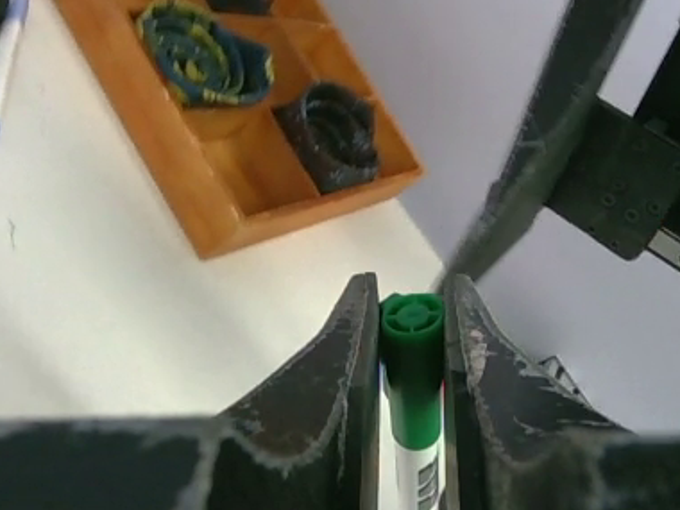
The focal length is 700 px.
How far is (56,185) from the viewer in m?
0.43

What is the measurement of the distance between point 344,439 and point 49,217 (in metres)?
0.39

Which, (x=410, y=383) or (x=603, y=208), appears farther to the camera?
(x=603, y=208)

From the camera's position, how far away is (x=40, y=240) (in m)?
0.41

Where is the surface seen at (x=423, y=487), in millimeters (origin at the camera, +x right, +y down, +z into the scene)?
(20, 55, 167)

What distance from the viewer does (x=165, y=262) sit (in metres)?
0.46

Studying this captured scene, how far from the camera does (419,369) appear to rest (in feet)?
0.43

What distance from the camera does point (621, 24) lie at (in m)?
0.20

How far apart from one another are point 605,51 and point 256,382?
33.1 centimetres

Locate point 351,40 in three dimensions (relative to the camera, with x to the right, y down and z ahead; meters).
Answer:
(0.013, -0.229, 0.733)

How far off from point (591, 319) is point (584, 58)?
1.857 feet

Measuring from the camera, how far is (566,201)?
0.25 meters

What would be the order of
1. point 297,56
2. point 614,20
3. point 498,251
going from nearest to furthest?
1. point 614,20
2. point 498,251
3. point 297,56

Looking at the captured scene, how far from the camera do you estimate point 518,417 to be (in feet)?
0.25

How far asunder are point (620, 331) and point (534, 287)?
0.329ft

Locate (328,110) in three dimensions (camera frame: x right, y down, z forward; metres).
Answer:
(-0.009, -0.120, 0.573)

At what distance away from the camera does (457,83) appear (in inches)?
27.39

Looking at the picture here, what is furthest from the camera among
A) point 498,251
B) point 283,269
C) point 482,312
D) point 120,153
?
point 283,269

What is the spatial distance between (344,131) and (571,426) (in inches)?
20.59

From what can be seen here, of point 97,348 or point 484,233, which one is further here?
point 97,348

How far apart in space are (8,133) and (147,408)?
0.18 meters

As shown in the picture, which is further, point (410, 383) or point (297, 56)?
point (297, 56)

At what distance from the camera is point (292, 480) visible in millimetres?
46
